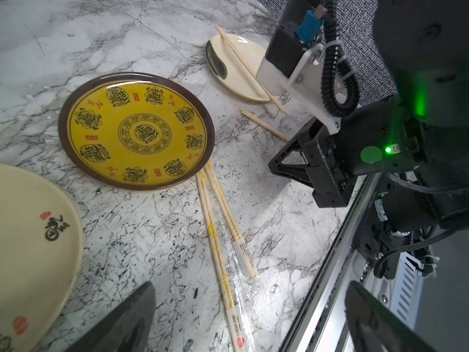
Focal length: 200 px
- The cream plate near (20,225) is on the left or the right of the end effector? Answer in a sentence.
- I'm going with left.
- Is the fingertip distance to the yellow plate near (137,132) shorter than 0.5 m?
- Yep
- Moving forward 0.083 m along where it's aimed, does the hand stay short of the cream plate near (20,225)?
- Nope
